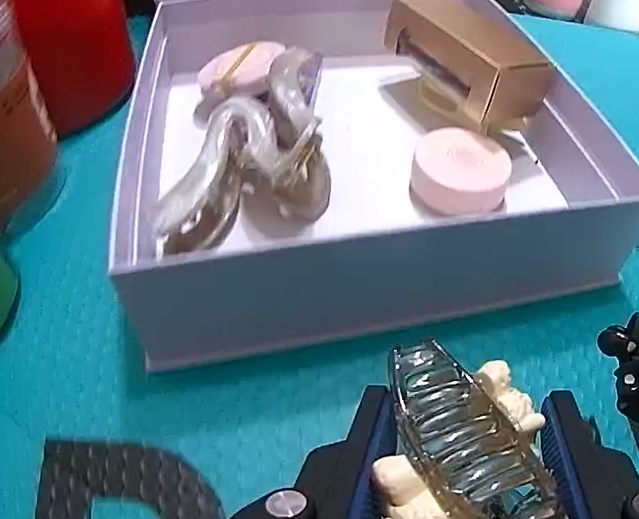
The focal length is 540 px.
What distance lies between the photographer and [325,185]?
10.05 inches

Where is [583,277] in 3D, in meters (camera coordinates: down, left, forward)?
(0.008, -0.119, 0.222)

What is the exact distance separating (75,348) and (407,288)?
0.144 metres

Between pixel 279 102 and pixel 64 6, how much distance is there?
0.483 ft

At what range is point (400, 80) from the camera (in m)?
0.339

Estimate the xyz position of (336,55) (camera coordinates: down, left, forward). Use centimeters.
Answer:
(-14.1, -0.7, 35.6)

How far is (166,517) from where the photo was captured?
0.169 meters

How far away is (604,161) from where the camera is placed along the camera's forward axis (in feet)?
0.749

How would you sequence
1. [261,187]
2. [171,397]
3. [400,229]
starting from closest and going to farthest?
[400,229] → [171,397] → [261,187]

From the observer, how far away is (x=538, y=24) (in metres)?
0.405

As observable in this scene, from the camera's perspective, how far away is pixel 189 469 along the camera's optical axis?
18.1 centimetres

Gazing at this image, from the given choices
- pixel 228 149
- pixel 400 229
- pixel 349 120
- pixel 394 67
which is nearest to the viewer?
pixel 400 229

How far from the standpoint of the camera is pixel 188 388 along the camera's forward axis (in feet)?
0.663

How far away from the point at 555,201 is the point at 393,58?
6.44 inches

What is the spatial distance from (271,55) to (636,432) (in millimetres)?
274

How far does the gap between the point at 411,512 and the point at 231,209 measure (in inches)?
7.32

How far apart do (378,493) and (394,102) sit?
27.3cm

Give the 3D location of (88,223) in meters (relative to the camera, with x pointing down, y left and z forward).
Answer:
(-0.018, 0.122, 0.259)

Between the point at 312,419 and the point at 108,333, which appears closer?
the point at 312,419

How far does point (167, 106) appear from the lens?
31.6 cm

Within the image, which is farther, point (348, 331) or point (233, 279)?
point (348, 331)

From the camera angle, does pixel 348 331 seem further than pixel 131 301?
Yes

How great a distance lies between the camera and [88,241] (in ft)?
0.825
